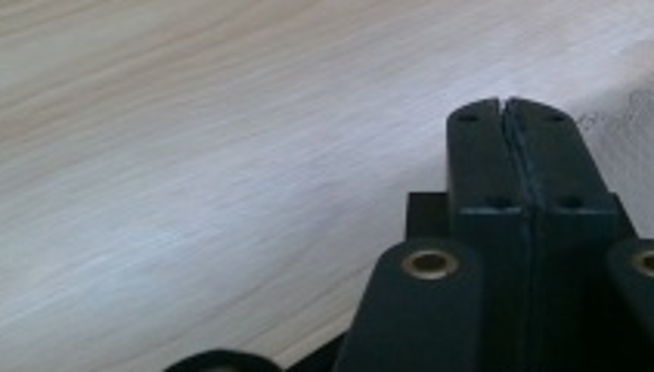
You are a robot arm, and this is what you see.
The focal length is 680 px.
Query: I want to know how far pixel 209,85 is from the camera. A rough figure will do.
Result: About 16 cm
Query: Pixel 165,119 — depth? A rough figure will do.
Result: About 16 cm
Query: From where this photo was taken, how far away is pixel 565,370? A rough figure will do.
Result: About 8 cm
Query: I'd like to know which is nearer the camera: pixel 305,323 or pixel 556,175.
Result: Pixel 556,175
